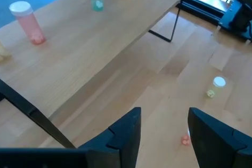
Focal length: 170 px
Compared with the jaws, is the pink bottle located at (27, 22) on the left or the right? Left for the pink bottle located at (27, 22).
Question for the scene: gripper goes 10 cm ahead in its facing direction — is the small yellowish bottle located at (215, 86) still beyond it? Yep.
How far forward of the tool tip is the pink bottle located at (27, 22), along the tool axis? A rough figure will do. The pink bottle located at (27, 22): 17 cm.
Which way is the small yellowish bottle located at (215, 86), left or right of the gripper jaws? It's right for the small yellowish bottle located at (215, 86).
